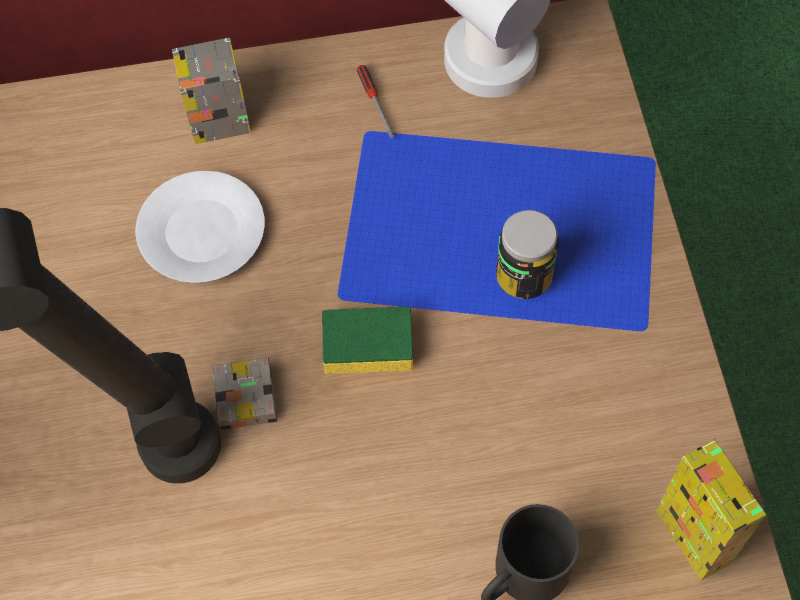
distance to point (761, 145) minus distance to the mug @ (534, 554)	1.22 meters.
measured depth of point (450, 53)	1.78 meters.
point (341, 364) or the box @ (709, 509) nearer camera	The box @ (709, 509).
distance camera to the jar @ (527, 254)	1.55 meters.
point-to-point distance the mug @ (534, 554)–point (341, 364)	0.32 meters.
